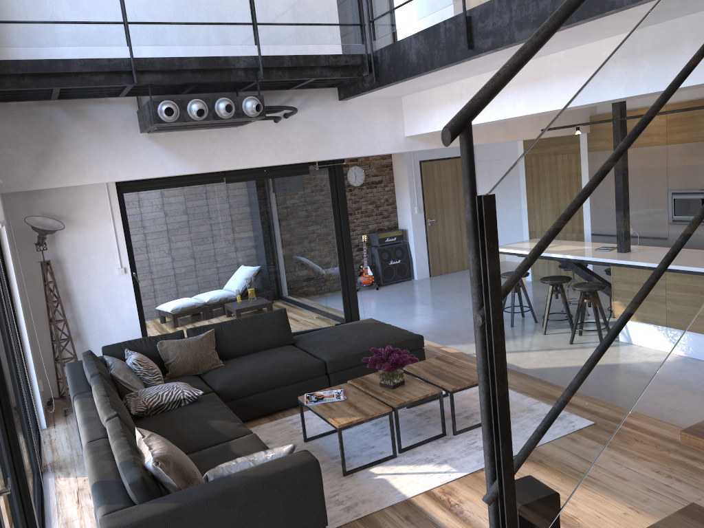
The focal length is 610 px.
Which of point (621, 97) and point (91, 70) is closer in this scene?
point (621, 97)

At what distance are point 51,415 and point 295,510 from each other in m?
3.70

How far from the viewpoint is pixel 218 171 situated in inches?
256

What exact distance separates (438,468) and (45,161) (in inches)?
166

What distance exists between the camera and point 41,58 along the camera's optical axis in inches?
221

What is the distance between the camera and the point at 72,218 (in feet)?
19.3

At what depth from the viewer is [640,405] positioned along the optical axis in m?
4.92

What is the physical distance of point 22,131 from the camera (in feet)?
17.3

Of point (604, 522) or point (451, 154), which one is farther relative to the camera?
point (451, 154)

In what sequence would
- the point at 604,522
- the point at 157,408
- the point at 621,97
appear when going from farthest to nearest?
the point at 157,408 → the point at 604,522 → the point at 621,97

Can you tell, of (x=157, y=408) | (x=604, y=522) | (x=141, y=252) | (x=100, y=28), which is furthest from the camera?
(x=141, y=252)

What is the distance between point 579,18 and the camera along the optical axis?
3718mm

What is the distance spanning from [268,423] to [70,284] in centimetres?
256

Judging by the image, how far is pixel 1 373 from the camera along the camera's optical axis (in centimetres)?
278

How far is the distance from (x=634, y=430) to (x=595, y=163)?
11.3 feet

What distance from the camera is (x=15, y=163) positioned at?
526 cm

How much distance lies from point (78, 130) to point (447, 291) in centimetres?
620

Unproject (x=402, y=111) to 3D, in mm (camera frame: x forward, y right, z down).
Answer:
(6999, 580, -1864)

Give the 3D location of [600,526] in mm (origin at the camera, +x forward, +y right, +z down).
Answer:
(3118, 1271, 1293)

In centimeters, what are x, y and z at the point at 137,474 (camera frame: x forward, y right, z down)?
(272, -96, 90)

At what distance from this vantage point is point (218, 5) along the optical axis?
17.0ft

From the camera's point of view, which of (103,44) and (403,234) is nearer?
(103,44)

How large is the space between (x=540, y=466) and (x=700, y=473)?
2896 millimetres
